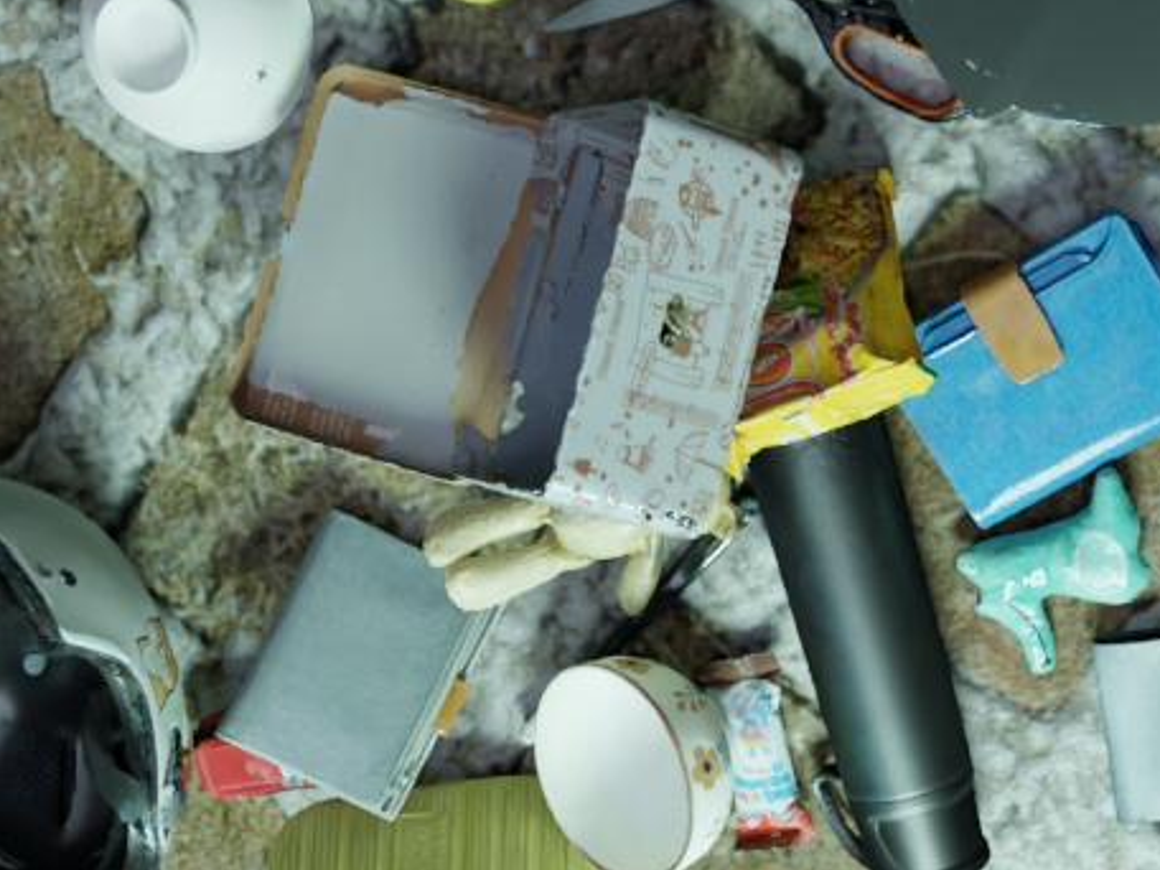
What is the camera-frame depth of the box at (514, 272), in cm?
105.6
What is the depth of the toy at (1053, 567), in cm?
109.5
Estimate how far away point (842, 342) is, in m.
1.018
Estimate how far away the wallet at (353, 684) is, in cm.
117.8
